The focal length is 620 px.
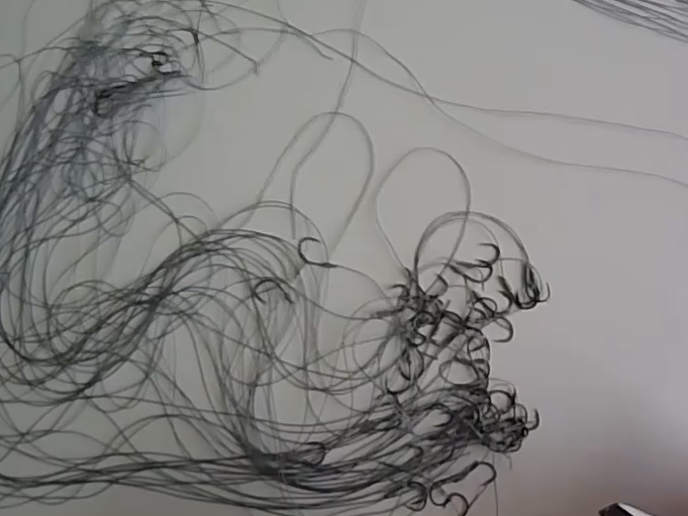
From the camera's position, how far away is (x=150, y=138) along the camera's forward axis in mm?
247

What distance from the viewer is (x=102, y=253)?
0.24 m

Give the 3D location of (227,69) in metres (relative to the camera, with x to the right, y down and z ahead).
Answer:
(-0.050, -0.079, 0.250)

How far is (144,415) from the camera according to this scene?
225 millimetres

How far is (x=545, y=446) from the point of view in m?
0.20

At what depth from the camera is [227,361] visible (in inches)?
8.87

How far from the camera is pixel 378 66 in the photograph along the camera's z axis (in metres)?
0.24

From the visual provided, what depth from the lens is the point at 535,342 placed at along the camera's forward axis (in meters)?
0.21

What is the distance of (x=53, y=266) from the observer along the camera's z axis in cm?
24.4

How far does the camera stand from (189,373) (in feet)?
0.74
